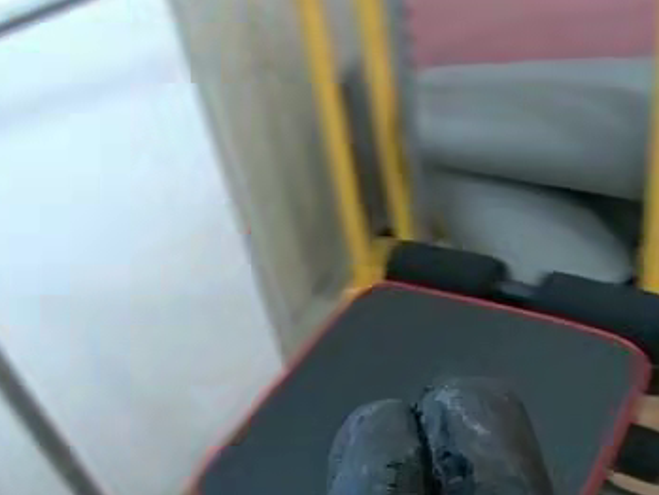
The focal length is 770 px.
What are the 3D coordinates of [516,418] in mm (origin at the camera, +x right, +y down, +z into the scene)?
(22, 20, 86)

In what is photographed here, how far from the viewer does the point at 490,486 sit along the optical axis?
71mm

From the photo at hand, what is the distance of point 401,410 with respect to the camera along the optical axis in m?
0.092

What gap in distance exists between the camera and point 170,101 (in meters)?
0.950

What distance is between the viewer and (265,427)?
1.983 feet

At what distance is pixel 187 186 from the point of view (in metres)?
0.990

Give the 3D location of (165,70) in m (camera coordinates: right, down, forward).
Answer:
(-0.192, -0.208, 0.936)

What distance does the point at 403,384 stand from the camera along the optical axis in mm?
607

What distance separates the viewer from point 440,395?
89 mm

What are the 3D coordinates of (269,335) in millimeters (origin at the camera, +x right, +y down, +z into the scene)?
(-89, 135, 1174)

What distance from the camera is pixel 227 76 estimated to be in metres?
1.135

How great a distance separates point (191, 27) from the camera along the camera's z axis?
970 millimetres
